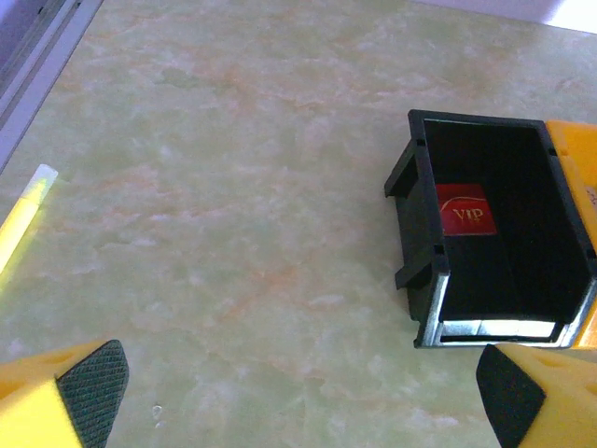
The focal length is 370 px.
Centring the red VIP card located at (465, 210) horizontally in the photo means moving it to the left.
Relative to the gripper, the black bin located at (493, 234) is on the right.
